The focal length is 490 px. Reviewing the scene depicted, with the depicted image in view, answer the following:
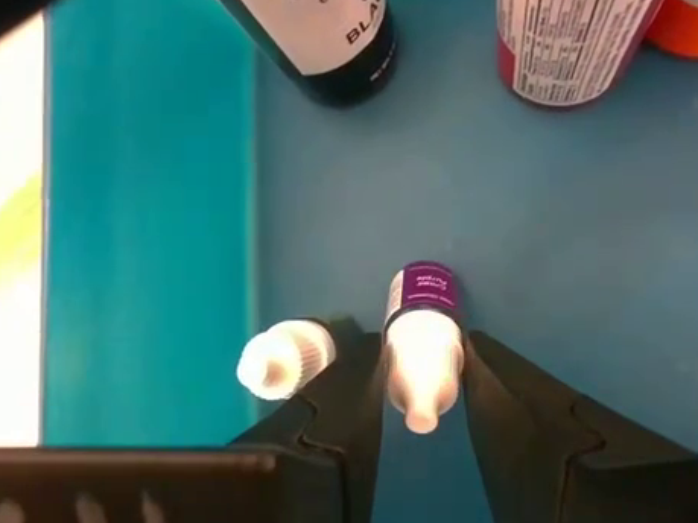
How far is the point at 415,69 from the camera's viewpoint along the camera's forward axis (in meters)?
0.142

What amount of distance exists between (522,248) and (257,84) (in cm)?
9.4

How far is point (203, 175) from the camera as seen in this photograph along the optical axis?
130mm

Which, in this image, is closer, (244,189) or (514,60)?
(514,60)

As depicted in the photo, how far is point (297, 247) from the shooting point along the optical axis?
147 millimetres

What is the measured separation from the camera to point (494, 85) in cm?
13.5

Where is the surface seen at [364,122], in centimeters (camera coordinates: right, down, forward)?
(0.5, -4.1, 14.5)

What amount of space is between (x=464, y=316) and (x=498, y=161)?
0.143ft

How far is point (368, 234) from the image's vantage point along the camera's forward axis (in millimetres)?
142

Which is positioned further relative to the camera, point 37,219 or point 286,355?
point 37,219

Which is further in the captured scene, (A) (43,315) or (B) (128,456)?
(A) (43,315)

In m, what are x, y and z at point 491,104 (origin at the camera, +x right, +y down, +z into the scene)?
(0.040, -0.044, 0.135)

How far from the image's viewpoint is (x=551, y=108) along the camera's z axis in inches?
5.13

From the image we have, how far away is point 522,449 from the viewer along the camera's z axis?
68 millimetres

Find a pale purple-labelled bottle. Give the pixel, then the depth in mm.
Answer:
(421, 342), 97 mm

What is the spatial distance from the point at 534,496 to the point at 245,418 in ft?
0.293

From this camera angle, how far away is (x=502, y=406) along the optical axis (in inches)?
2.97

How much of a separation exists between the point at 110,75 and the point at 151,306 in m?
0.048
